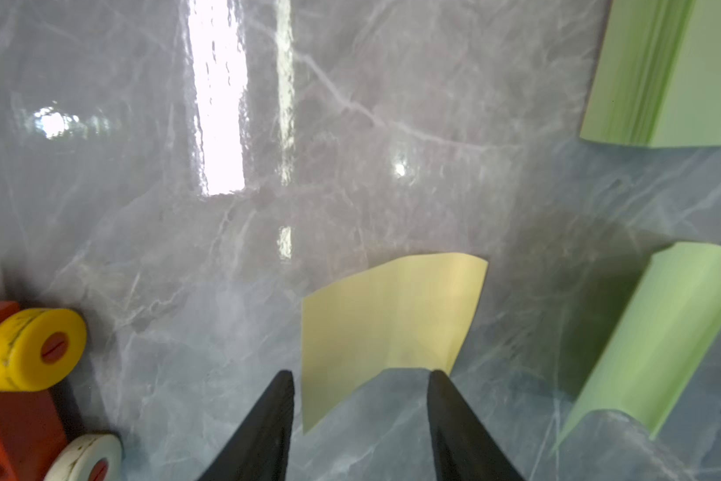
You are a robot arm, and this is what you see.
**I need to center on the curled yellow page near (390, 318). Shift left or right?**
My answer: right.

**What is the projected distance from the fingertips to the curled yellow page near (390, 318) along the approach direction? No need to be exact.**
Close to 3cm.

